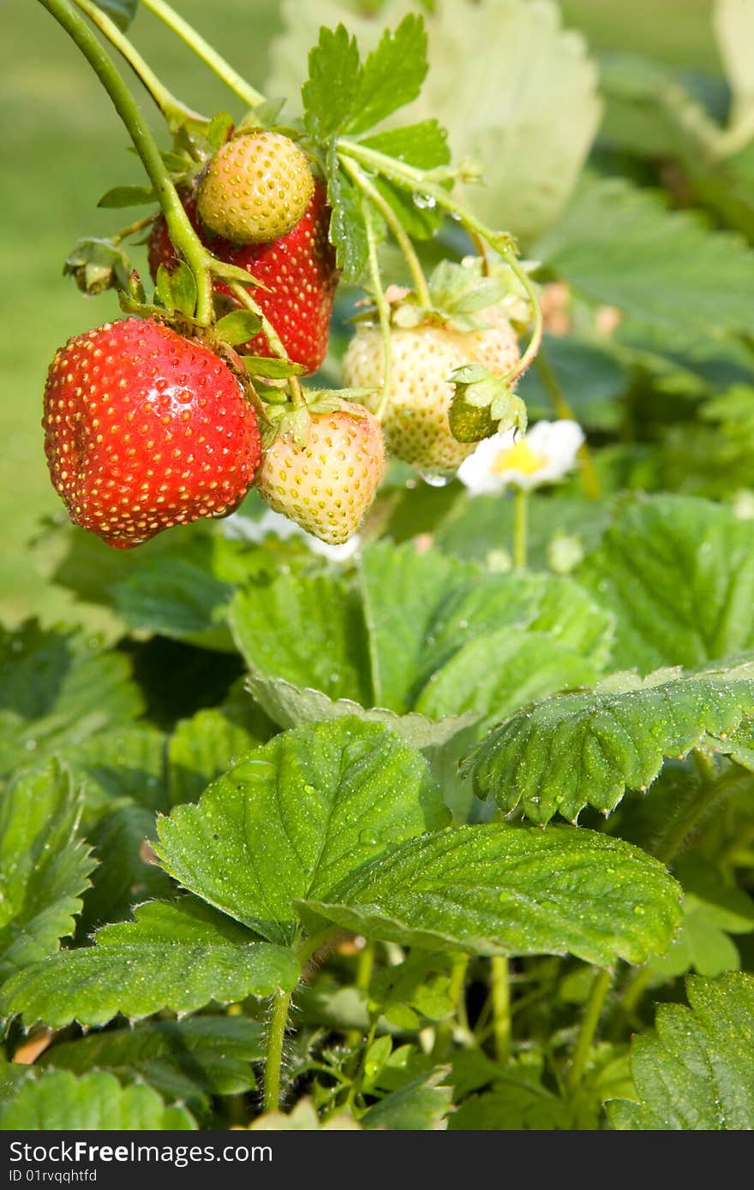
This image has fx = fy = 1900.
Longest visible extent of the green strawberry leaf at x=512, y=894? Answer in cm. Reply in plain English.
Lengthwise, the green strawberry leaf at x=512, y=894 comes in at around 5.7 cm.
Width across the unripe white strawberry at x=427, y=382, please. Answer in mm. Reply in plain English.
From the image, the width of the unripe white strawberry at x=427, y=382 is estimated at 29 mm.
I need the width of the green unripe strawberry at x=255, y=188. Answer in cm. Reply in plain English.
The green unripe strawberry at x=255, y=188 is roughly 1.9 cm across.
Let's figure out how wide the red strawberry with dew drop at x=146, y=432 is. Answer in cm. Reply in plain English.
The real-world width of the red strawberry with dew drop at x=146, y=432 is close to 3.6 cm.
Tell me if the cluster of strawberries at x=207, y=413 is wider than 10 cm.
No.
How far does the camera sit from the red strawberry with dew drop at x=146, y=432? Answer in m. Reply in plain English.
In camera coordinates, the red strawberry with dew drop at x=146, y=432 has a depth of 0.297 m.
